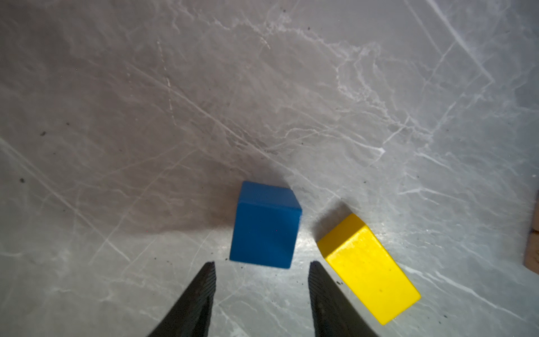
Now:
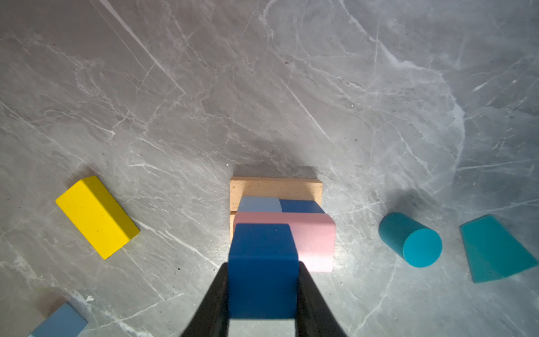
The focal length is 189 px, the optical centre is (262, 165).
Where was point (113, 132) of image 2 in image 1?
[382, 150]
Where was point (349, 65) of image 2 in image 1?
out of view
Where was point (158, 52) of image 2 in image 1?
[463, 22]
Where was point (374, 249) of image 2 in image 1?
out of view
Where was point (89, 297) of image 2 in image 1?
out of view
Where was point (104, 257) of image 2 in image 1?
[383, 321]
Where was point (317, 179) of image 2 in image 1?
out of view
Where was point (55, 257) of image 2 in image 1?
[286, 323]
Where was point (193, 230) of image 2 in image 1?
[472, 266]
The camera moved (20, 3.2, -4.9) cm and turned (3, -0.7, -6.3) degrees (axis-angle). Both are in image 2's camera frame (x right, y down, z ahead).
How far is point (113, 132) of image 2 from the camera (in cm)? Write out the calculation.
Same point in image 1: (382, 150)
Lens distortion: small
With the camera's turn undone = (382, 150) rotated by (-3, 0.7, 6.3) degrees = (386, 173)
Parallax in x = 386 - 113 = 273 px
Pixels from centre = 386 - 262 = 124 px
Depth = (focal length * move right - pixels from centre * move ahead) / parallax = (189 * 20 - 124 * (-4.9)) / 273 = (3780 - (-607.6)) / 273 = 4387.6 / 273 = 16.1 cm
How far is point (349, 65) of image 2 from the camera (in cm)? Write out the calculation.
Same point in image 1: out of view, so can't triangulate
Depth ≈ 15.3 cm
